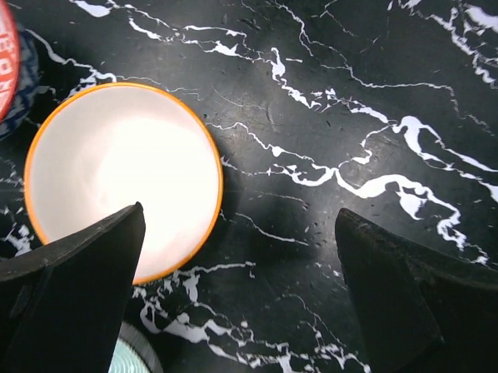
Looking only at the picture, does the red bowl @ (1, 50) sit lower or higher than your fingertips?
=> Higher.
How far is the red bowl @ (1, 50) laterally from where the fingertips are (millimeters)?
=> 166 millimeters left.
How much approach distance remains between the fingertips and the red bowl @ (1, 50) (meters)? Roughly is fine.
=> 0.13 meters.
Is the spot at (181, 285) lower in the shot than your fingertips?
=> Yes.
